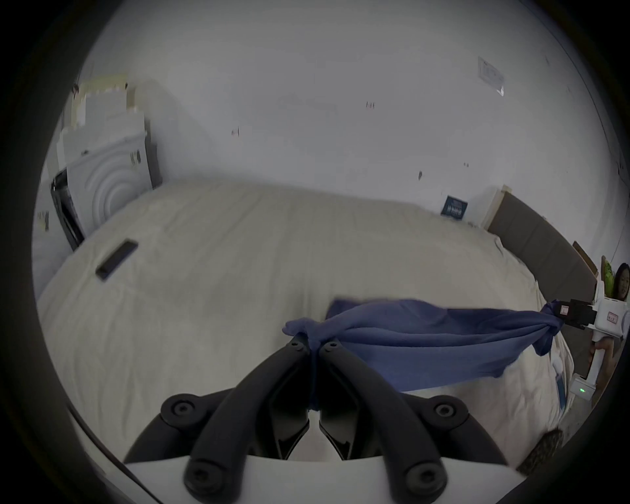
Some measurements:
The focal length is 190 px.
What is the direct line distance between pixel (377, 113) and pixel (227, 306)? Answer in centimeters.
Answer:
approximately 95.2 cm
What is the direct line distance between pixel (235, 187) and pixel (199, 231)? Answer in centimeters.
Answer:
approximately 39.0 cm
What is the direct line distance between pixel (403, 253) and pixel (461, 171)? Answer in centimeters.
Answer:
approximately 76.3 cm
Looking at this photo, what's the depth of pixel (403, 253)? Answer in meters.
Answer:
approximately 0.525 m
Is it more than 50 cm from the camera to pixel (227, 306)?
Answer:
no
